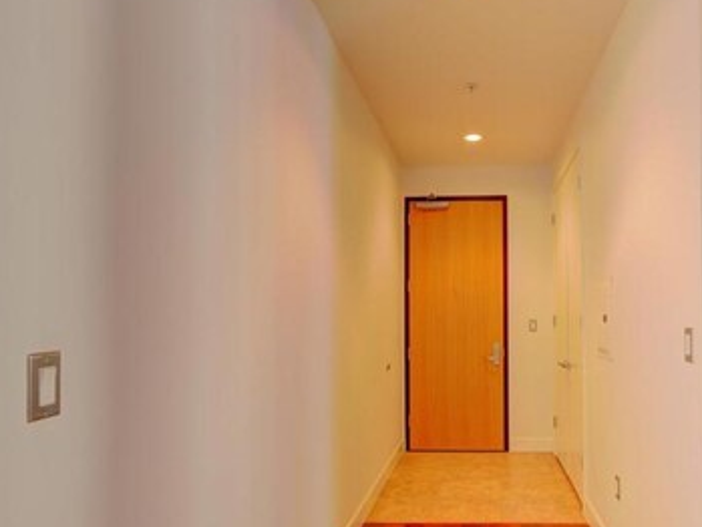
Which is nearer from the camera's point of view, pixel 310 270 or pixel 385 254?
pixel 310 270

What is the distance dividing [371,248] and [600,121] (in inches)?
64.7

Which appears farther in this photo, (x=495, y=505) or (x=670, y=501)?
(x=495, y=505)

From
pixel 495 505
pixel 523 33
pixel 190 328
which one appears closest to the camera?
pixel 190 328

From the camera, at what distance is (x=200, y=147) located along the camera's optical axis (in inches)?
65.9

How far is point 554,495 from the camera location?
3.83 m

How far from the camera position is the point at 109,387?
4.14 ft

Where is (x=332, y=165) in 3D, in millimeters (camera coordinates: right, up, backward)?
(-66, 465, -3072)

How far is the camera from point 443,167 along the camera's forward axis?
5463 mm

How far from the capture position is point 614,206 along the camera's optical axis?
9.15 feet

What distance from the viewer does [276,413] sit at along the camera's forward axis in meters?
2.16

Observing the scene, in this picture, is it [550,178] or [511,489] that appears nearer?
[511,489]

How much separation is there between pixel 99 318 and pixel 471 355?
14.5 ft

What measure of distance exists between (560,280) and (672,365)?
2875 mm

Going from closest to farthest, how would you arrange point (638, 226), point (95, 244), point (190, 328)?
point (95, 244) < point (190, 328) < point (638, 226)

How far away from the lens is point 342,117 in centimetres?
330

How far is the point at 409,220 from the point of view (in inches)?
219

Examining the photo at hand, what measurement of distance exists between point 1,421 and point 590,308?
9.93 feet

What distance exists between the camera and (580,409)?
12.4ft

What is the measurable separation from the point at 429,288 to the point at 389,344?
3.16ft

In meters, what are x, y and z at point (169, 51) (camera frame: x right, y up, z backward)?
(-0.40, 0.48, -1.54)

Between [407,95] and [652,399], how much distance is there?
238 cm

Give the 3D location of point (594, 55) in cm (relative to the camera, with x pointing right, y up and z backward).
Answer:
(124, 106, -304)
